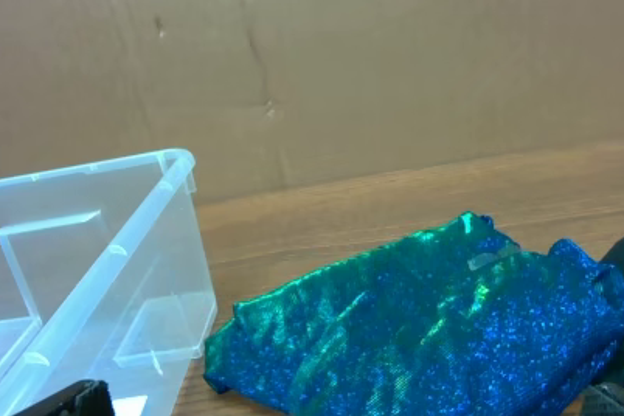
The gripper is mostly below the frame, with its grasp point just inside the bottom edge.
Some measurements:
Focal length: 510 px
Query: What's the distance from the claw tips to the sparkly cloth seen at (429,351)?
Result: 18.6 centimetres
